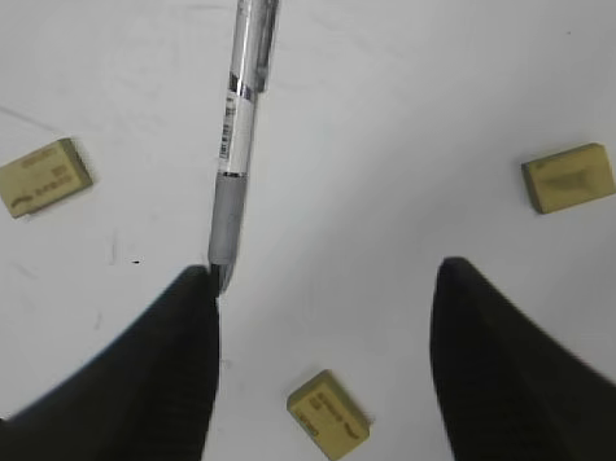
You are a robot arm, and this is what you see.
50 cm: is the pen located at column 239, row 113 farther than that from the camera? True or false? False.
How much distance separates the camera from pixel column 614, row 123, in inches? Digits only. 10.3
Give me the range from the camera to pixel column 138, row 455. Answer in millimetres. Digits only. 76
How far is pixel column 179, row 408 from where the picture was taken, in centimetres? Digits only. 9.5
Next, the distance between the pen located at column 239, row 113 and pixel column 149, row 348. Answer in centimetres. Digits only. 18.3
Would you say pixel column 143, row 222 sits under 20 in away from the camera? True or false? True.
